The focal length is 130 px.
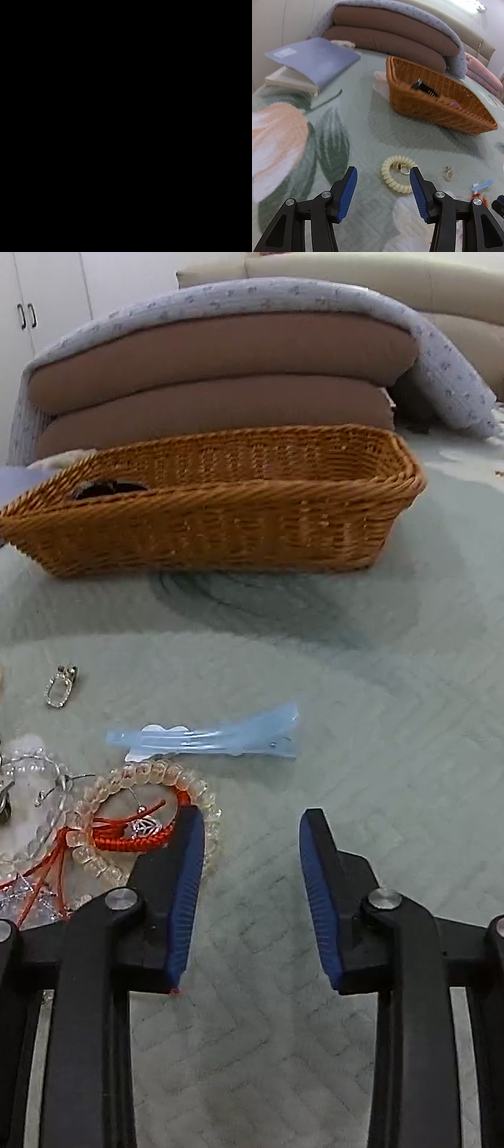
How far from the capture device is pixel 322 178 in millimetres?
128

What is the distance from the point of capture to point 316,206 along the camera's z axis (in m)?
0.061

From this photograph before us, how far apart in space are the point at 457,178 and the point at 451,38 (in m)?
0.645

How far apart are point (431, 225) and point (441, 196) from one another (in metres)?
0.090

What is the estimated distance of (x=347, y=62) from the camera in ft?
1.057

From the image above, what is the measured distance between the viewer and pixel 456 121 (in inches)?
8.46

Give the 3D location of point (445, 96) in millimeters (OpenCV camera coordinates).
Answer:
(198, -92, 340)

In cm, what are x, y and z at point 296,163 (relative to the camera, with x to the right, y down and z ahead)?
(-9.9, 4.3, 12.9)

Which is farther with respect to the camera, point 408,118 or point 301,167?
point 408,118

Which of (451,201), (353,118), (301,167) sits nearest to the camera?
(451,201)

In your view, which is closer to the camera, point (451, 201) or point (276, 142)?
point (451, 201)

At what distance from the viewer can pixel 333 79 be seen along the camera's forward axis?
268 millimetres

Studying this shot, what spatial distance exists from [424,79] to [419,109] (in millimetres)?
164

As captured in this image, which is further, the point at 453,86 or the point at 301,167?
the point at 453,86

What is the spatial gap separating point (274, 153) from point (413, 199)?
0.616 feet

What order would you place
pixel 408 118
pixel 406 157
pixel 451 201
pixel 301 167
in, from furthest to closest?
1. pixel 408 118
2. pixel 406 157
3. pixel 301 167
4. pixel 451 201

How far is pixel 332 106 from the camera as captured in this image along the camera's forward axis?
20.9 centimetres

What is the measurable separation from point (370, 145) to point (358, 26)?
550mm

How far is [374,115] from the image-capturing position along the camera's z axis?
21.8cm

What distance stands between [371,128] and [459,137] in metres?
0.191

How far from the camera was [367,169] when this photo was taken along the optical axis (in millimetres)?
150

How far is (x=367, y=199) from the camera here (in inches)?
4.88

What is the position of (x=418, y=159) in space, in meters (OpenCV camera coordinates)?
(0.059, 0.048, 0.177)
